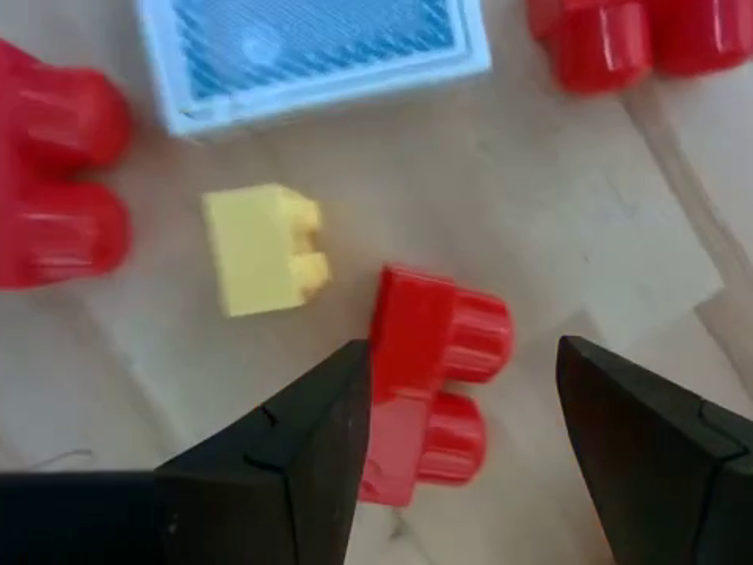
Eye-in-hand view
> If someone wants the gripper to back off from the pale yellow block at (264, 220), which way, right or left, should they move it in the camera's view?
Right
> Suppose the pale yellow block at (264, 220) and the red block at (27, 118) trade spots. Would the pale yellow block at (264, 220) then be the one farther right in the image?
No
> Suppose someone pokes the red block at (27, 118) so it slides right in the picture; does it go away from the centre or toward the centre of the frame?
Toward the centre
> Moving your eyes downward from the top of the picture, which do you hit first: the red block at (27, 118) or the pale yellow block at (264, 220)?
The red block
